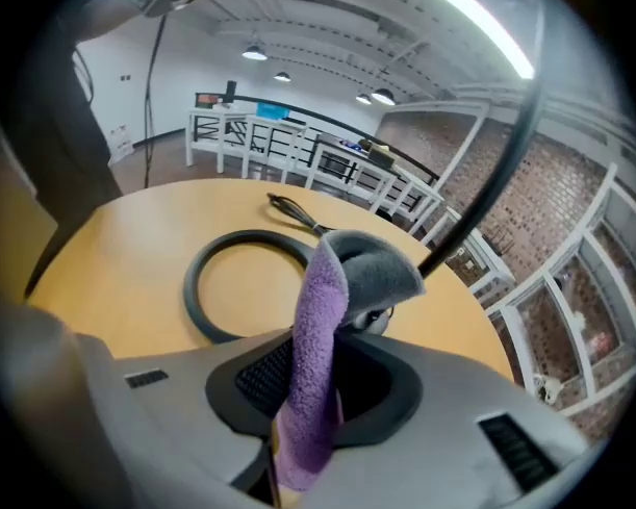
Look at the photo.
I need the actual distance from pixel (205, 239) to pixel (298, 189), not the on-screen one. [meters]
0.22
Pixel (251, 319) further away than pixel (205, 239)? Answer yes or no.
no
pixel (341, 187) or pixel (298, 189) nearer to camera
pixel (298, 189)
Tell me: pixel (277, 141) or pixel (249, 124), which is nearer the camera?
pixel (249, 124)
